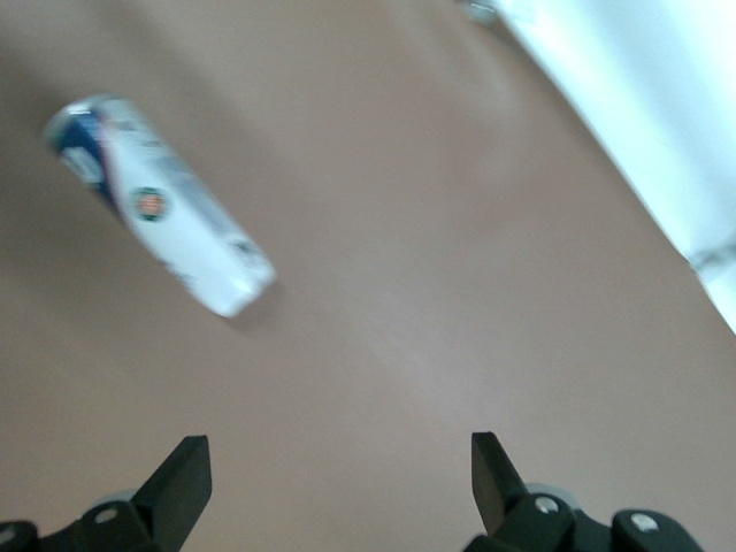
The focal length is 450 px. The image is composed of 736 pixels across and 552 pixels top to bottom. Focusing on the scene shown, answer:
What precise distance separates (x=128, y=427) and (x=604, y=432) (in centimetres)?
57.0

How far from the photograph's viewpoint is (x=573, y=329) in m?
0.56

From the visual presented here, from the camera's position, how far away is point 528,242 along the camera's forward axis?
0.54m

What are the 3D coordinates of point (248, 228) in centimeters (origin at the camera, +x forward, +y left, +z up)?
(45.9, 12.6, 5.1)

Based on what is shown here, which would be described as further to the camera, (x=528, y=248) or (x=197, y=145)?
(x=528, y=248)

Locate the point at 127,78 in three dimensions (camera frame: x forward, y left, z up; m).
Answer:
(0.422, 0.233, 0.191)

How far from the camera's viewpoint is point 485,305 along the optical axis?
0.53m

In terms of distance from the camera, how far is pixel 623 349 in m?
0.58

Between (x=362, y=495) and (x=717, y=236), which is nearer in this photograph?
(x=362, y=495)

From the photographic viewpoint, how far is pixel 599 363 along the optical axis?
1.875 ft

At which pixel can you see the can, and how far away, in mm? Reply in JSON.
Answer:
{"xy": [161, 207], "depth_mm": 395}

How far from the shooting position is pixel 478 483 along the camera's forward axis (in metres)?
0.14

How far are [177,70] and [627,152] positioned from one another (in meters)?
0.52

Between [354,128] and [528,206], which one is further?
[528,206]

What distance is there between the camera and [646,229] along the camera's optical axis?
22.61 inches

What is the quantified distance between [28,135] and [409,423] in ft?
1.58

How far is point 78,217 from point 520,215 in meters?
0.47

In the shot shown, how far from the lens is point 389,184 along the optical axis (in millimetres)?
491
